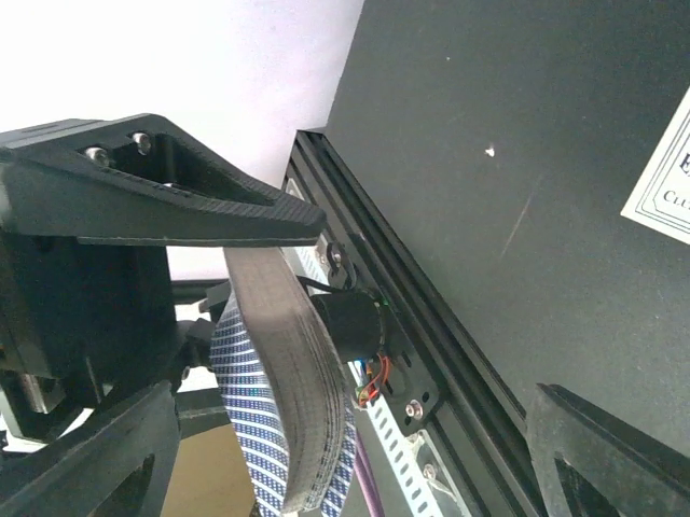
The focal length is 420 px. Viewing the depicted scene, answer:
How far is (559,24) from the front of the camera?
237 mm

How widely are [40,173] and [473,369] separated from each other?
0.280 m

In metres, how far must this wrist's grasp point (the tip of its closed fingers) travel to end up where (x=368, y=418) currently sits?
0.352

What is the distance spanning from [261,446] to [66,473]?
0.048 m

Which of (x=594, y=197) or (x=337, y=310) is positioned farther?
(x=337, y=310)

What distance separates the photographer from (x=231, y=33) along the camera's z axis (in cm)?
47.5

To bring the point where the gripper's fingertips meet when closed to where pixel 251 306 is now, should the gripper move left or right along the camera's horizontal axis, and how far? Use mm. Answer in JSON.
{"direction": "left", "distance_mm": 23}

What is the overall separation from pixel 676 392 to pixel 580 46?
0.181 metres

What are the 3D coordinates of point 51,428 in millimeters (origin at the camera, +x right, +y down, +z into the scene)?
(-100, 58, 145)

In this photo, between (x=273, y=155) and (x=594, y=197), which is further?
(x=273, y=155)

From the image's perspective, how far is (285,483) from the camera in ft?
0.306

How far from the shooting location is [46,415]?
0.143 m

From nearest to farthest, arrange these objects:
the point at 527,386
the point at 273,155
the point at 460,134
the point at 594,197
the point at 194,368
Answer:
the point at 194,368
the point at 594,197
the point at 527,386
the point at 460,134
the point at 273,155

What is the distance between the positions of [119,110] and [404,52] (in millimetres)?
339

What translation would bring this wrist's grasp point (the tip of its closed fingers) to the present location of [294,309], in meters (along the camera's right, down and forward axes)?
(-0.013, -0.022, 0.002)

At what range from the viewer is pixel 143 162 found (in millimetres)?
134

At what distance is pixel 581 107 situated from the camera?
226mm

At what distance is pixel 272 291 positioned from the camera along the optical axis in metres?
0.102

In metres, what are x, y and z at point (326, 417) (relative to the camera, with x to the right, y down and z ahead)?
(-0.003, 0.034, 0.091)

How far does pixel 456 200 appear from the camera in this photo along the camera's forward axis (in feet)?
1.028

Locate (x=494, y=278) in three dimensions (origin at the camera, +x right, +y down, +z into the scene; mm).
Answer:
(103, 12, 281)

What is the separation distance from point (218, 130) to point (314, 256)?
8.25 inches

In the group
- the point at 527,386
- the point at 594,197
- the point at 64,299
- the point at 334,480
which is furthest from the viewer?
the point at 527,386

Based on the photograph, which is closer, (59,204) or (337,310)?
(59,204)

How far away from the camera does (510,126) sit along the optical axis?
26.8cm

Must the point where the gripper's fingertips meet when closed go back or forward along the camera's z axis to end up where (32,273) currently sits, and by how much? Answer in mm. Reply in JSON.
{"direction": "forward", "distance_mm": 19}

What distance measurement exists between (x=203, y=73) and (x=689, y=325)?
1.667 feet
